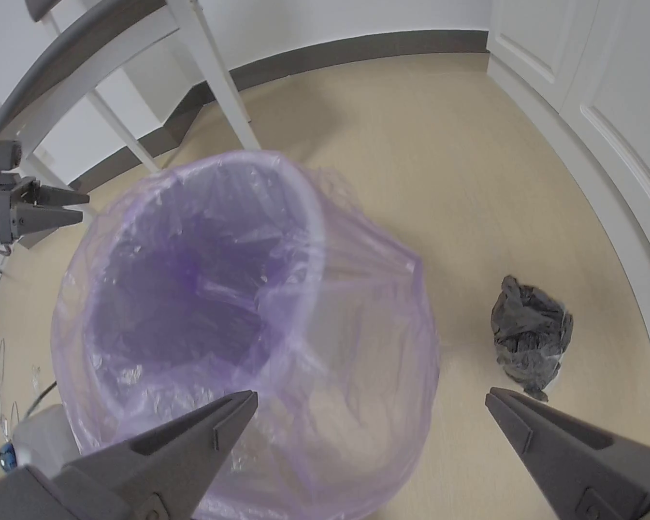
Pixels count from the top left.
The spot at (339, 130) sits 59 cm from the camera.
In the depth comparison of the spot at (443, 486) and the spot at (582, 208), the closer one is the spot at (443, 486).
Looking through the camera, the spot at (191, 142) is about 77 cm away.
